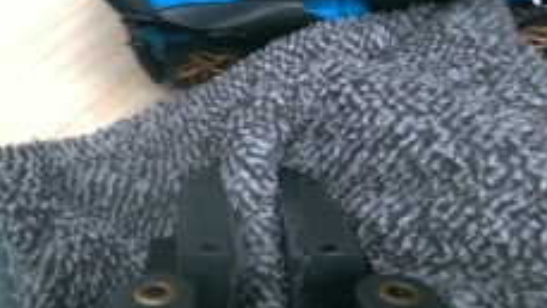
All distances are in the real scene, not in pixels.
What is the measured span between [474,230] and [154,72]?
3.09 inches

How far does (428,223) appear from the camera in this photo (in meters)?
0.08

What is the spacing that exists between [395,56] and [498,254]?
1.82 inches

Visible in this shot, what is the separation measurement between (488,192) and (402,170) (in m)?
0.01

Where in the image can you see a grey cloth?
[409, 154]

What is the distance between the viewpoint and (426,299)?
0.230ft

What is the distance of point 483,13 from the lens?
4.43 inches

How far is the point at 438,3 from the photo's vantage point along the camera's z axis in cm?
11.4

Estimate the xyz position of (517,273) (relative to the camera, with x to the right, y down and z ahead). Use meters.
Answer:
(0.035, 0.017, 0.079)

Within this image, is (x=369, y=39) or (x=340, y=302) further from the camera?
(x=369, y=39)

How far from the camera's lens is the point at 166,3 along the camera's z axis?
0.401 feet

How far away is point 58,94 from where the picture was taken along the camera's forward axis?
0.14m

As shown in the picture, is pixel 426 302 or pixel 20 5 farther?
pixel 20 5

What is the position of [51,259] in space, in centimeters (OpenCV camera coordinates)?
(-3.4, 1.6, 7.5)

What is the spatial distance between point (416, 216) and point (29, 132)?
4.01 inches

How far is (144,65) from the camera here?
12.1cm

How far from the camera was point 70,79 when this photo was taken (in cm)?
14.2

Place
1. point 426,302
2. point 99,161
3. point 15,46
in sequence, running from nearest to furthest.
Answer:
1. point 426,302
2. point 99,161
3. point 15,46
